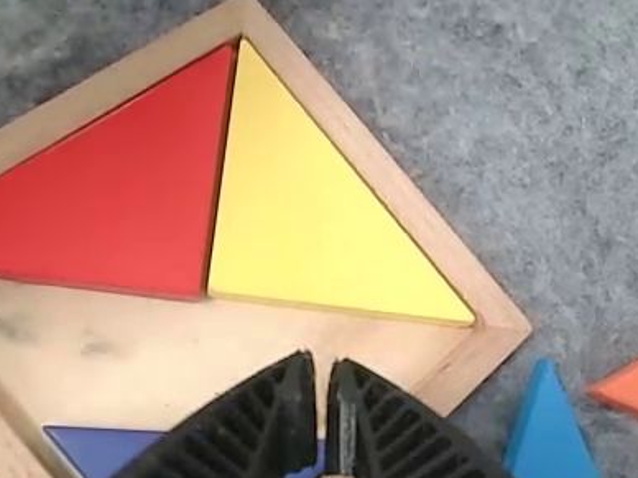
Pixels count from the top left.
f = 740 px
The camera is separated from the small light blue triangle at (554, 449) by 18.5 centimetres.
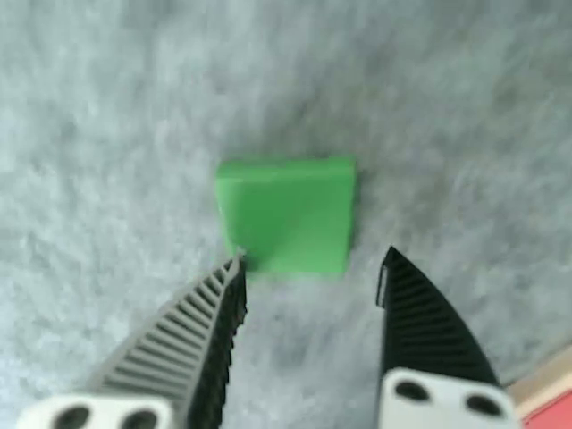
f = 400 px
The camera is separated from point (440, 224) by 12.4 centimetres.
